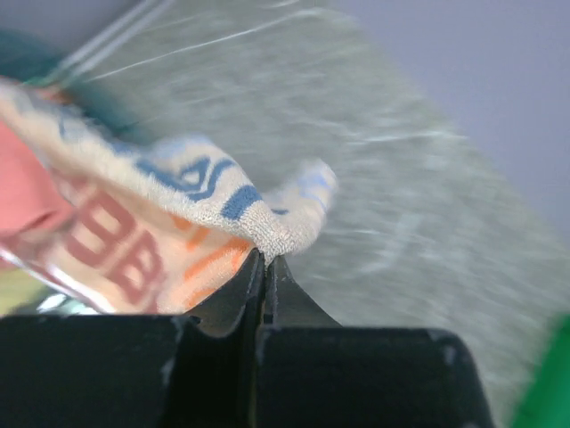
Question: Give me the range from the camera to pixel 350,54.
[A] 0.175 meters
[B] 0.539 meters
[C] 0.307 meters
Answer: [B] 0.539 meters

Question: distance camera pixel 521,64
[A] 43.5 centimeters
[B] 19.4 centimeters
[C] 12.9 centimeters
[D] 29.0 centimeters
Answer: [A] 43.5 centimeters

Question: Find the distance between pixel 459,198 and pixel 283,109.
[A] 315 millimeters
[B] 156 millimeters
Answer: [A] 315 millimeters

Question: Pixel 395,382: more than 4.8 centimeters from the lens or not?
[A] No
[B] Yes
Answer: [A] No

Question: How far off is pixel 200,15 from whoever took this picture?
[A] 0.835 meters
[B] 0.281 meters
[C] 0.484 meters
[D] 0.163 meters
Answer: [C] 0.484 meters

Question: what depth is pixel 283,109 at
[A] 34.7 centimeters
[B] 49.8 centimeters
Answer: [B] 49.8 centimeters

